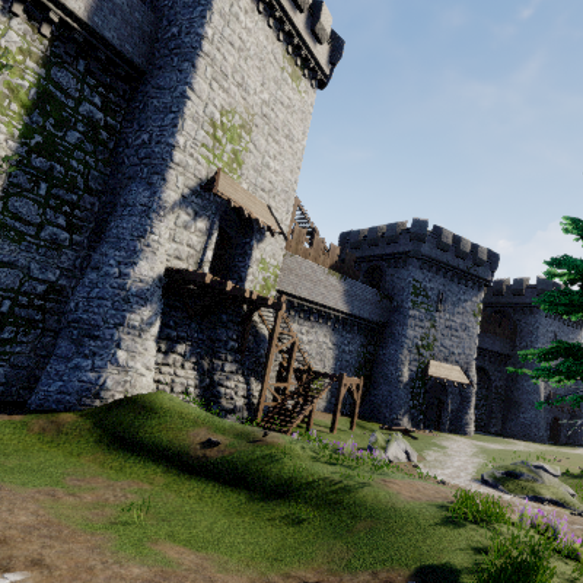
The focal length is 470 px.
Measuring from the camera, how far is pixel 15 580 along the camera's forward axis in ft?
22.2

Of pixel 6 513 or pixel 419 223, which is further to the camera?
pixel 419 223

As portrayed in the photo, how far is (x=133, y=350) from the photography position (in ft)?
56.8

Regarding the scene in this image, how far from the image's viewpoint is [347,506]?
11.4 metres

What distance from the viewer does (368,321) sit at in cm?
3707

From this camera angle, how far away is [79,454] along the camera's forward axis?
559 inches

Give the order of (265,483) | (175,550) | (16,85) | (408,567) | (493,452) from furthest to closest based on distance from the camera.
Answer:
1. (493,452)
2. (16,85)
3. (265,483)
4. (175,550)
5. (408,567)

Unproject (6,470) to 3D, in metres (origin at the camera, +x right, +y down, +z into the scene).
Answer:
(-6.78, 4.27, 12.06)

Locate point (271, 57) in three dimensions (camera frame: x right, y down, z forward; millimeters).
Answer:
(-920, -11943, 23520)

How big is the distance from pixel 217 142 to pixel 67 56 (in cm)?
619

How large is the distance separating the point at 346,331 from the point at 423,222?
1139 centimetres

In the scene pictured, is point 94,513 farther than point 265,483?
No

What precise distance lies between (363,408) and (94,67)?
96.4ft

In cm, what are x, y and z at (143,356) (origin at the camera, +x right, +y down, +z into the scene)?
(-530, 233, 1767)

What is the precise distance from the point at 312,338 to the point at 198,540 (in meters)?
23.6

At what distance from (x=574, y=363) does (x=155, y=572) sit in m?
7.72

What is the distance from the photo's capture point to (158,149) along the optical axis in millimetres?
18735

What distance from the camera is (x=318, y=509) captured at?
1144cm

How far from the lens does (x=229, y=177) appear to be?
71.1 ft

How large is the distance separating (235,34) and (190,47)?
9.28 ft

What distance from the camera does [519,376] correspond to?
48.5m

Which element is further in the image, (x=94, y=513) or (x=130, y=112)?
(x=130, y=112)

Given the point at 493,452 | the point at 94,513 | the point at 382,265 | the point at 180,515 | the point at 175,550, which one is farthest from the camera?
the point at 382,265
